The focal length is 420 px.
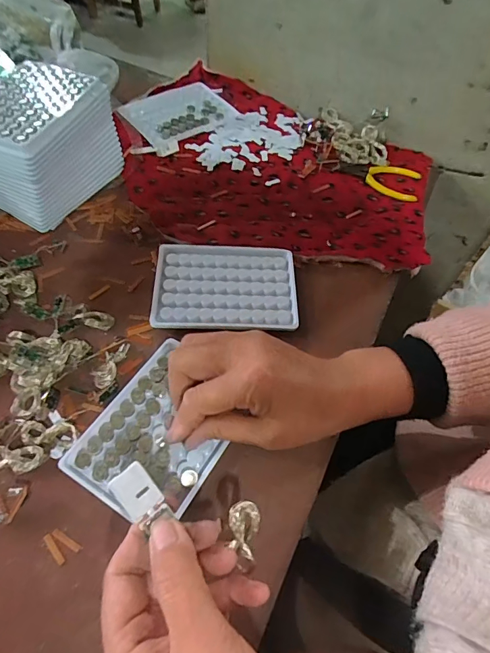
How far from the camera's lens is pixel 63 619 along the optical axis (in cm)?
25.2

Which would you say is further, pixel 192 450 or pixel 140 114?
pixel 140 114

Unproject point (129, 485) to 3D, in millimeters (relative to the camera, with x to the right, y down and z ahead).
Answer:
(-63, 87, 228)

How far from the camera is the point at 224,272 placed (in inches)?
15.72

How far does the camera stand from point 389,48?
1.554 feet

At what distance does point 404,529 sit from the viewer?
32.6 cm

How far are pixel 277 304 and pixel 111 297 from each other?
0.15m

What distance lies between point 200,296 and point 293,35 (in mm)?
359

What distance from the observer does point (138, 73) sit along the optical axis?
1.939 ft

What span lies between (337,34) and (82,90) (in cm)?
30.4

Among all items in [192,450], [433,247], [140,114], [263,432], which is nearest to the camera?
[263,432]

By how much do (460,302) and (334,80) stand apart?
96.2cm

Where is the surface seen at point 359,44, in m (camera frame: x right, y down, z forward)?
(0.135, -0.332, 0.490)

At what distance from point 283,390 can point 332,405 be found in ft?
0.13

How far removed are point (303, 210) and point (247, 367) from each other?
0.26 meters

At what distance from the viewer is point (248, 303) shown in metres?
0.38

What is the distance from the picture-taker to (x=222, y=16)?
1.670 ft

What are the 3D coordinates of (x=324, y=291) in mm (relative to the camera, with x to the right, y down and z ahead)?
(78, -35, 406)

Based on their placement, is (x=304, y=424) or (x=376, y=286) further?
(x=376, y=286)

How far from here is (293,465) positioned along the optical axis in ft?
1.03

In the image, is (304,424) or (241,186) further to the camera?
(241,186)

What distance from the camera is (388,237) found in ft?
1.44

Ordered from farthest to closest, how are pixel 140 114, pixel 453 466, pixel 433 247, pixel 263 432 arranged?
pixel 433 247
pixel 140 114
pixel 453 466
pixel 263 432
